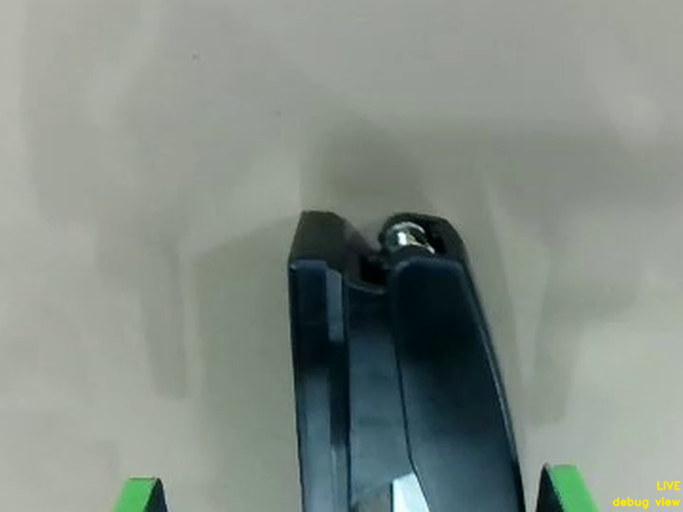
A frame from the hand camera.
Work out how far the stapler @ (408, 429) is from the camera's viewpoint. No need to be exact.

125 mm

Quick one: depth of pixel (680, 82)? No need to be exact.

131 mm

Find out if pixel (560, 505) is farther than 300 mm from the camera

no

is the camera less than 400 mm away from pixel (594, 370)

yes

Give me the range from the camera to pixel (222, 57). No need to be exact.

138 mm

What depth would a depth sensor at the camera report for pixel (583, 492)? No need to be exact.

130 mm

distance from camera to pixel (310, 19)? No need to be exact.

134 mm

